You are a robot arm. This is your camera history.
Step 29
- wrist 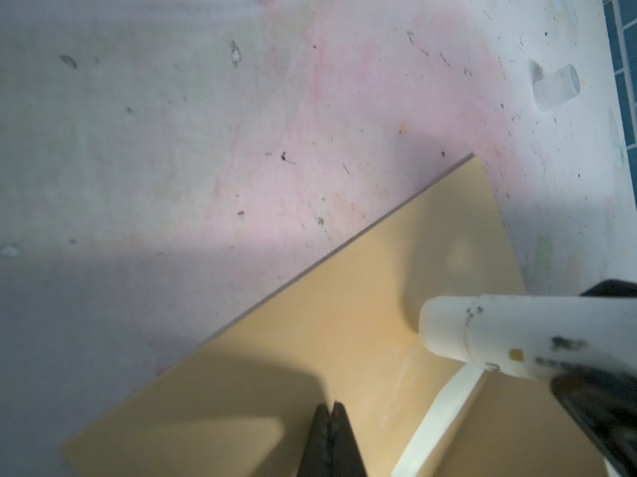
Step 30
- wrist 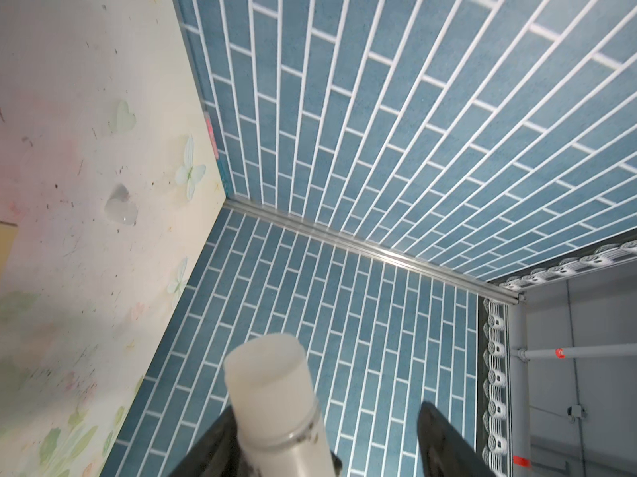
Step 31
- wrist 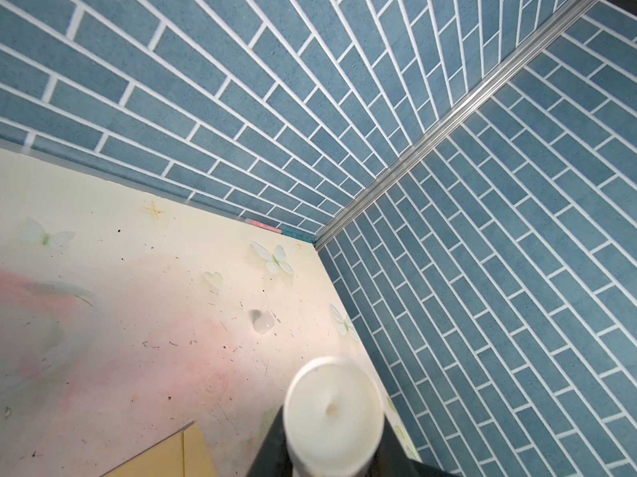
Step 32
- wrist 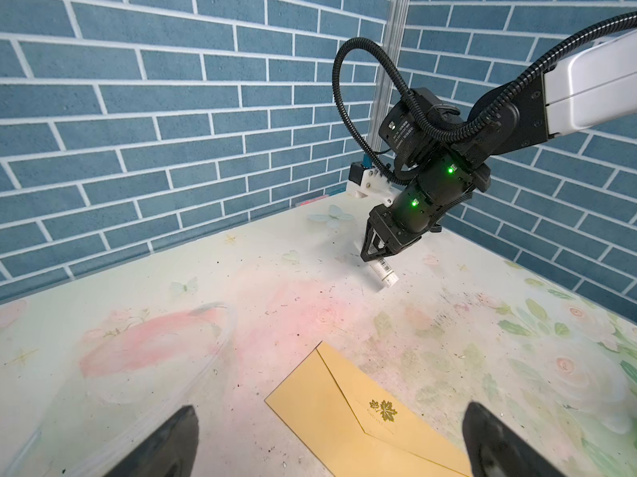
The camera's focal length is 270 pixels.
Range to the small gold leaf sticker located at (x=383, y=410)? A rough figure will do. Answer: About 31 cm
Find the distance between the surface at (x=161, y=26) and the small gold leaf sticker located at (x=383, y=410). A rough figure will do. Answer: About 59 cm
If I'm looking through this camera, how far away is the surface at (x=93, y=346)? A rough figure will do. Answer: About 36 cm
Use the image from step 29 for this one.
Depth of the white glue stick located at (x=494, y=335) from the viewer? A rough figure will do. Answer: About 9 cm
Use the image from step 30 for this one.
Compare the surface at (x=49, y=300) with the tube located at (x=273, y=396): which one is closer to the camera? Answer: The tube located at (x=273, y=396)
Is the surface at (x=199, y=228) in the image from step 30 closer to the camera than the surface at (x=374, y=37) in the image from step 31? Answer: Nope
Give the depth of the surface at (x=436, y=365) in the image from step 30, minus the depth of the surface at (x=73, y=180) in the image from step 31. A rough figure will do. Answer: 35 cm
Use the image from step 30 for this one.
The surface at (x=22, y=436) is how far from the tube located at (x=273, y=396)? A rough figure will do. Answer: About 44 cm
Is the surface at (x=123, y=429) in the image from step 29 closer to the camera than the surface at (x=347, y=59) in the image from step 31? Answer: Yep
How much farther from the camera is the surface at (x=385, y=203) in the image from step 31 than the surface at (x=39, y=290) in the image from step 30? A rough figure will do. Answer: 49 cm
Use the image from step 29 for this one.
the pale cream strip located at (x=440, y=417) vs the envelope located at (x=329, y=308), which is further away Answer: The pale cream strip
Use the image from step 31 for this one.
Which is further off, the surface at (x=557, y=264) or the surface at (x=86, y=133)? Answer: The surface at (x=557, y=264)
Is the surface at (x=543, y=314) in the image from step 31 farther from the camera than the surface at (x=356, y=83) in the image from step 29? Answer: Yep
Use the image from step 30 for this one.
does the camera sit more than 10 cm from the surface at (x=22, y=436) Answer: Yep
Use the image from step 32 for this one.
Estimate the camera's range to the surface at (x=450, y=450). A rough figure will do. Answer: About 28 cm
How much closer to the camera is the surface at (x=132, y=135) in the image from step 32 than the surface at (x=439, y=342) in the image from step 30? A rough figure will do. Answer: 29 cm
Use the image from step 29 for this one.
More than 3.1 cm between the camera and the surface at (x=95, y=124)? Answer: Yep
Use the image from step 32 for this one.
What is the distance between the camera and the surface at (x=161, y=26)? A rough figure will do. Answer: About 43 cm
